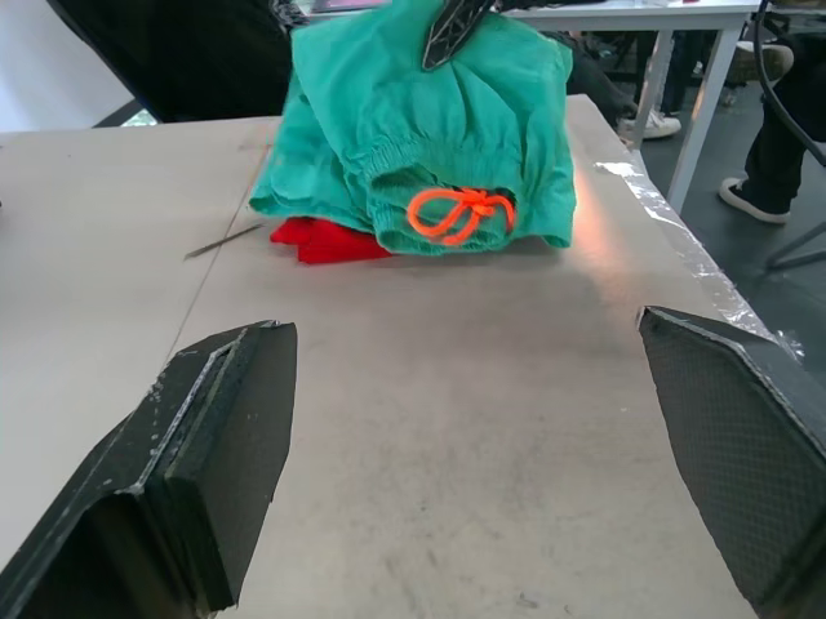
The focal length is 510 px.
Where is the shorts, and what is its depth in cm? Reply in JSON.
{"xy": [426, 130], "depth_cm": 34.0}
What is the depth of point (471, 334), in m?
0.331
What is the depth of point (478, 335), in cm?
33.0
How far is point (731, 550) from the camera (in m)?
0.070
